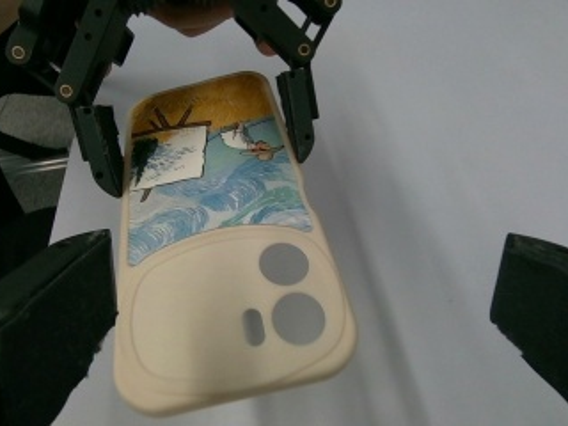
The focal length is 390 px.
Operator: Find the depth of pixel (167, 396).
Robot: 116 mm
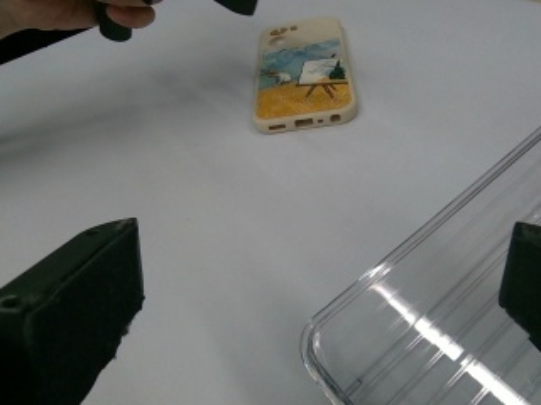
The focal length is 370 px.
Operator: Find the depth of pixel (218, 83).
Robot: 344 mm
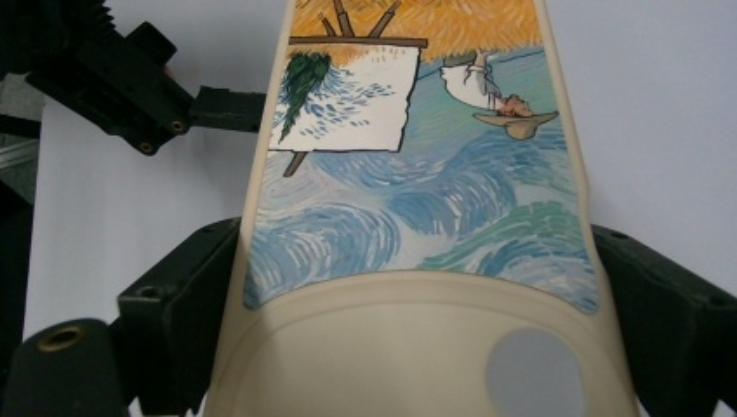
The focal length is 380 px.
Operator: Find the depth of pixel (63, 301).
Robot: 196 mm
